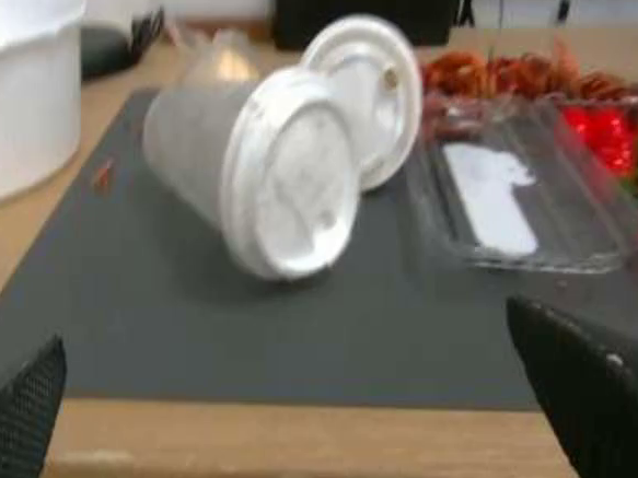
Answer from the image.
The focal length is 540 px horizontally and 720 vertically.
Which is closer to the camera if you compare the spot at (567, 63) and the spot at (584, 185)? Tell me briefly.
The spot at (584, 185) is the nearer one.
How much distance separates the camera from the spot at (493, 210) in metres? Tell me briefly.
Roughly 0.355 metres from the viewpoint.
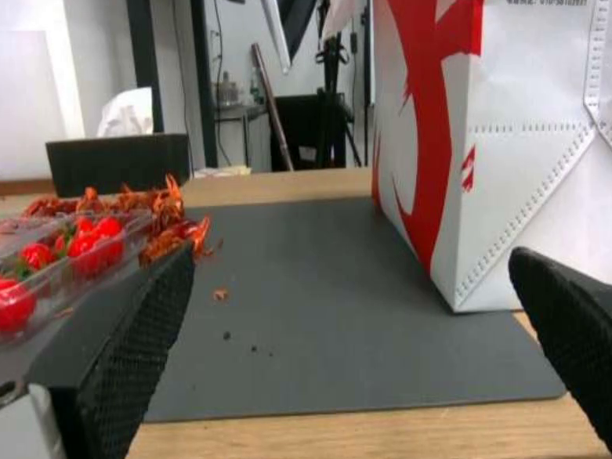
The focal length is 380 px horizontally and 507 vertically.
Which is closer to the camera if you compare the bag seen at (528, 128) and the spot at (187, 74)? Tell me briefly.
The bag seen at (528, 128) is the nearer one.
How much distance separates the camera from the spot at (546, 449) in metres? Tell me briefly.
Roughly 0.157 metres from the viewpoint.
